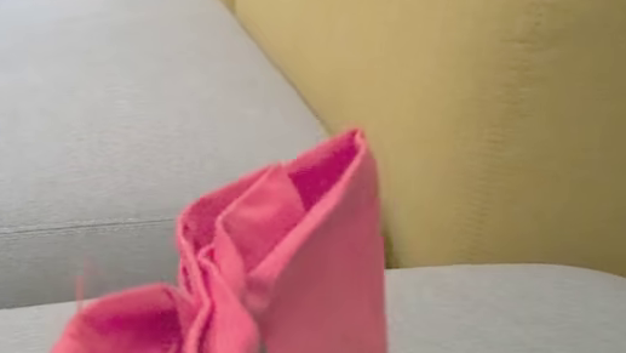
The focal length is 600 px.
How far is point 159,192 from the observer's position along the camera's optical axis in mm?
511

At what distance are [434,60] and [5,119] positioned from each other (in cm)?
41.2

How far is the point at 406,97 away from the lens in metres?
0.583

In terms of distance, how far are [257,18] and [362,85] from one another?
0.560 m

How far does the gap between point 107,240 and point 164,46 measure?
18.25 inches

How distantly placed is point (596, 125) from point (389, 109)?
0.186 m

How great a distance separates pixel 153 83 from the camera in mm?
716

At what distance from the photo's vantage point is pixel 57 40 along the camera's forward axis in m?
0.878

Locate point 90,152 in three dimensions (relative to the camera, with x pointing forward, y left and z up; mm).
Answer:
(545, 207, 25)

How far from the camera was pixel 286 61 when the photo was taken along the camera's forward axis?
976 mm

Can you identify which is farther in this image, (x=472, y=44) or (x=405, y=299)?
(x=472, y=44)

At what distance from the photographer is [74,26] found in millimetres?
973

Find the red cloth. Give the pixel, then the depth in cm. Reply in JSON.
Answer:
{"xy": [274, 294], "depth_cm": 10.4}

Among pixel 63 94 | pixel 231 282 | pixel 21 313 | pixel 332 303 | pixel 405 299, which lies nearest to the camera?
pixel 231 282

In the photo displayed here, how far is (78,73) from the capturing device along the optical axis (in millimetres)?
730

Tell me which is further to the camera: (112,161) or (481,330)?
(112,161)

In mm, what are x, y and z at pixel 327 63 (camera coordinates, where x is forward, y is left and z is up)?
(784, -14, 134)

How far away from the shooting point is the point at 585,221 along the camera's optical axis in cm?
51.9
